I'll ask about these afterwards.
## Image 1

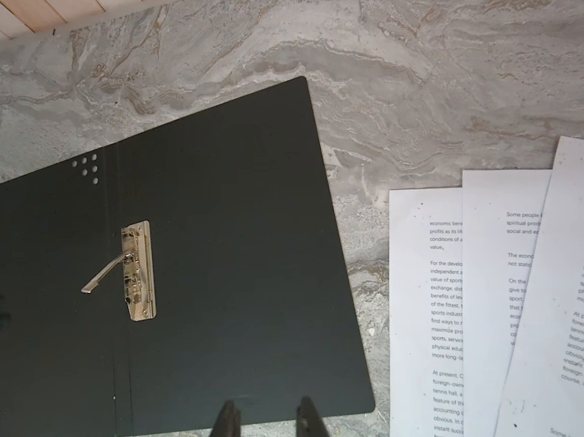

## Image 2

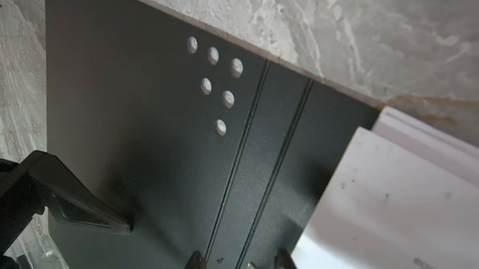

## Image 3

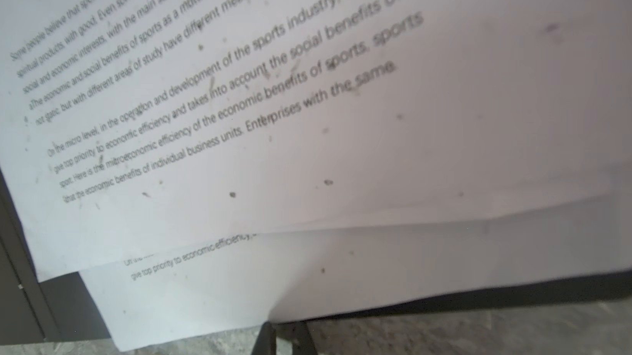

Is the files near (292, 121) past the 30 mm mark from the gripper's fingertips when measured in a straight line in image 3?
Yes
